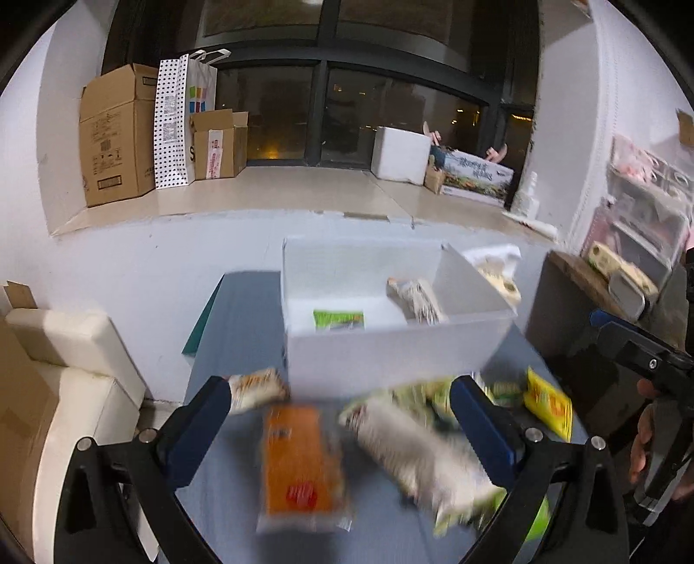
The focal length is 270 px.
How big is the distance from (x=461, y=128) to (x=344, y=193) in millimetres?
721

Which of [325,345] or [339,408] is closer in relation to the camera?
[325,345]

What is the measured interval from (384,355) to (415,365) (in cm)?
4.9

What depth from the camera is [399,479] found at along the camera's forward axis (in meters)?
0.19

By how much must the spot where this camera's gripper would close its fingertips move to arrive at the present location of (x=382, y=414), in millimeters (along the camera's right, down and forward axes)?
(41, 78, 114)

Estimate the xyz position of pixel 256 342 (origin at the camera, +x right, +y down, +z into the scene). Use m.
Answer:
(-0.121, 0.060, 0.365)

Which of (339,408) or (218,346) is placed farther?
(218,346)

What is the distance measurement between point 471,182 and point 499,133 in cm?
38.1

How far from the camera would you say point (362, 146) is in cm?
88.7

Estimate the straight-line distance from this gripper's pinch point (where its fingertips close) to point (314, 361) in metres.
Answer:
0.13

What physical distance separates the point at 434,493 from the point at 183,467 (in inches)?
7.22

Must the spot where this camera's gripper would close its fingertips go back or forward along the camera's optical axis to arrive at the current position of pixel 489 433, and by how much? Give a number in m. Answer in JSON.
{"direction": "back", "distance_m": 0.061}

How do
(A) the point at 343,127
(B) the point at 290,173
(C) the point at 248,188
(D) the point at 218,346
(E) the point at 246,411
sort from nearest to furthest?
(E) the point at 246,411 → (D) the point at 218,346 → (C) the point at 248,188 → (B) the point at 290,173 → (A) the point at 343,127

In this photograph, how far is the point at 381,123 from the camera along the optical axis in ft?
2.73

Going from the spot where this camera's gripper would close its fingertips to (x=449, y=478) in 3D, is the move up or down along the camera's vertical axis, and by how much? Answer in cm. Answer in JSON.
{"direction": "down", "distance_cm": 10.1}

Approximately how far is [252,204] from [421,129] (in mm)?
786

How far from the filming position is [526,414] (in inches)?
11.53

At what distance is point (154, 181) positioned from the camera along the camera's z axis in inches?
22.32

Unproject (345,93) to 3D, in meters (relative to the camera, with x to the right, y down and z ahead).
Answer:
(0.012, -0.744, 0.749)

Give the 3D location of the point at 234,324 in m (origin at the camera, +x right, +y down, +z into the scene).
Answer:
(-0.165, 0.037, 0.388)

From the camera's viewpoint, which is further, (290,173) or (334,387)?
(290,173)

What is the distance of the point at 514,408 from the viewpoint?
29.8 cm

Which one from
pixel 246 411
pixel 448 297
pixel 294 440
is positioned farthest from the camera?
pixel 448 297

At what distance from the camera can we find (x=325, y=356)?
0.25 meters

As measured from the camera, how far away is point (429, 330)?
0.846 ft

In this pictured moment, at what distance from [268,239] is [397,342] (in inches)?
13.14

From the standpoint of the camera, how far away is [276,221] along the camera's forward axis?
46.5 centimetres
